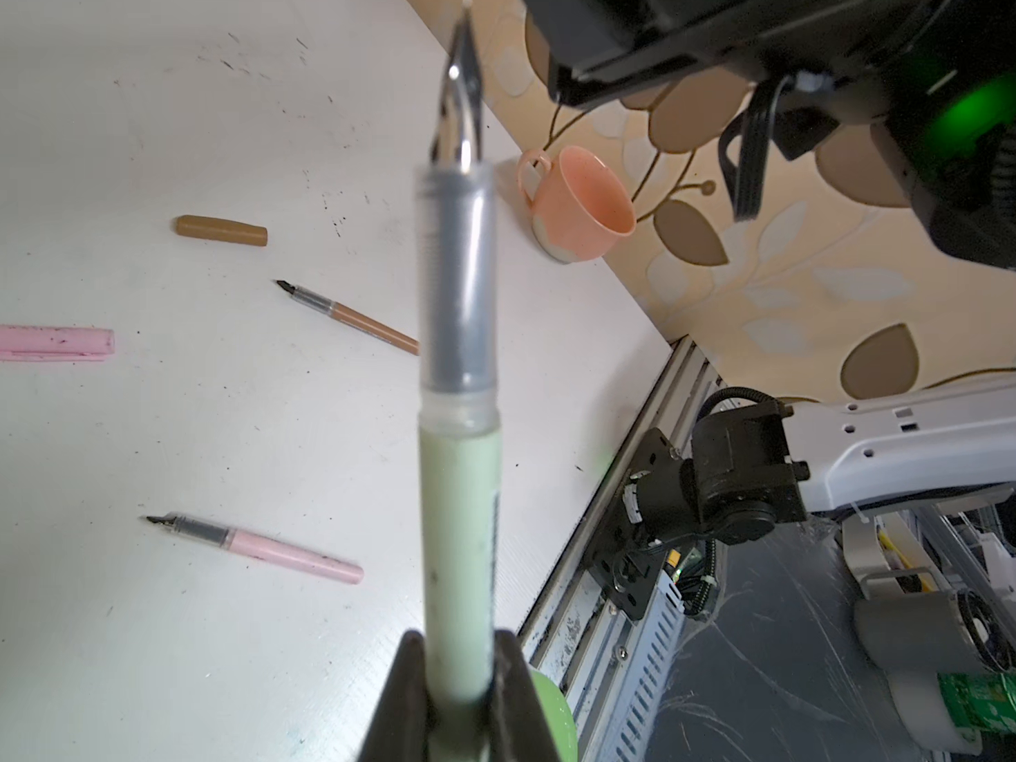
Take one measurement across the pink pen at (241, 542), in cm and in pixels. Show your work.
Real span ≈ 12.3 cm
Endpoints: (148, 515), (362, 577)
Span in pixels = sqrt((362 - 148)^2 + (577 - 515)^2) = 223 px
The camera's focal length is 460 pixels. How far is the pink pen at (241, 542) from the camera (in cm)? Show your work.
Distance = focal length * real span / span in pixels = 460 * 12.3 / 223 = 25.4 cm
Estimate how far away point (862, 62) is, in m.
0.12
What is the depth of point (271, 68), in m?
0.43
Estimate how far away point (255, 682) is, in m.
0.24
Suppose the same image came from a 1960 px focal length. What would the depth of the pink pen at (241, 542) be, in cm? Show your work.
Distance = focal length * real span / span in pixels = 1960 * 12.3 / 223 = 108.1 cm
